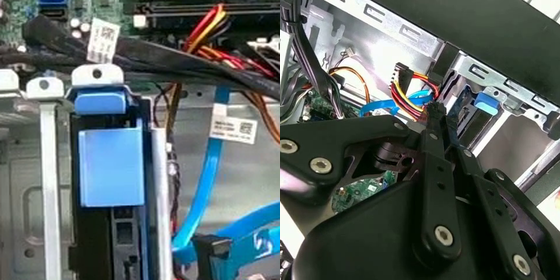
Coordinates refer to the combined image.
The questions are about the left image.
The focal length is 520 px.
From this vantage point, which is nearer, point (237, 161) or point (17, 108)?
point (17, 108)

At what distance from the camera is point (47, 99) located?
0.181m

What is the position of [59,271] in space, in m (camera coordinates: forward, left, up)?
(0.179, 0.027, -0.045)

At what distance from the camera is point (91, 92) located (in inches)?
6.98

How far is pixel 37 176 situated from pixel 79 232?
15.7 centimetres

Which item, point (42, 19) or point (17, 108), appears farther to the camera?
point (42, 19)

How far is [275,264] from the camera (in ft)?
1.081

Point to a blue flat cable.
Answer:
(260, 232)

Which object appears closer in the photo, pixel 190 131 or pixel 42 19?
pixel 42 19

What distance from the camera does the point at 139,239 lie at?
0.598 ft

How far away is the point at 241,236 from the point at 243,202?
0.118 meters

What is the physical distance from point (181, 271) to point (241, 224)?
0.127ft

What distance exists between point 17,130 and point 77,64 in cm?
9.2

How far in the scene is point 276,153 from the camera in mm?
331

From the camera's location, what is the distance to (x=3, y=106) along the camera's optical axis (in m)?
0.211

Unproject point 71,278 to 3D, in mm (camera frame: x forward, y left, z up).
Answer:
(183, 24, -48)

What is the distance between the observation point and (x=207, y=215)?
1.085ft

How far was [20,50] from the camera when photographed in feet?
1.000
